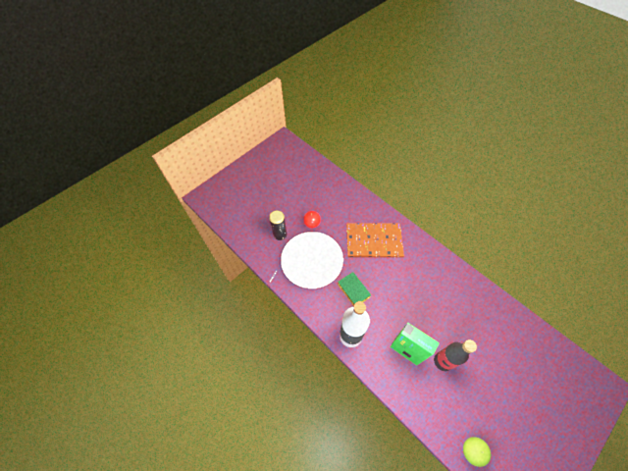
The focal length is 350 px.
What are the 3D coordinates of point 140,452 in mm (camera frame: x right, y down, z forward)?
(-890, 1116, 1786)

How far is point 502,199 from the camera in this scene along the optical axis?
2.516 metres

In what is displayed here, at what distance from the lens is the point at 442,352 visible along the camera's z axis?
3.408 feet

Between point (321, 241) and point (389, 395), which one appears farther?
point (321, 241)

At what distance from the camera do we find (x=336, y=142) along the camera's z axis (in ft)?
9.231

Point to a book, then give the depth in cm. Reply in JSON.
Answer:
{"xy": [375, 240], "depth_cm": 131.0}

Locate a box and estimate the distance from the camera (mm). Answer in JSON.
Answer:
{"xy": [414, 344], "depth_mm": 975}

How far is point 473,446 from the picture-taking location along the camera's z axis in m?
0.942

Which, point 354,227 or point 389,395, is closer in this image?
point 389,395

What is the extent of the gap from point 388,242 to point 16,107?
7.671ft

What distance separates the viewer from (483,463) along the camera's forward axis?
3.044 feet

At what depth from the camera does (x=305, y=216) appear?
1322mm

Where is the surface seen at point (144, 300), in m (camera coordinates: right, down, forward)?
(-1.064, 0.410, 2.186)

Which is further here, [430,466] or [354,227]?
[430,466]

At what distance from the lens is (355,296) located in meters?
1.188

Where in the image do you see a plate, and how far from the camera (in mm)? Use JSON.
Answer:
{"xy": [312, 260], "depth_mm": 1284}

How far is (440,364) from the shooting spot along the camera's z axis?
1.065 m

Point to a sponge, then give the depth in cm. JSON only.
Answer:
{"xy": [353, 288], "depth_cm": 120.2}

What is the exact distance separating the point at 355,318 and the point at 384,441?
4.043 ft

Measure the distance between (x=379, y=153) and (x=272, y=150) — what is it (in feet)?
4.626

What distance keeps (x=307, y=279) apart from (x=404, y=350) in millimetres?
401
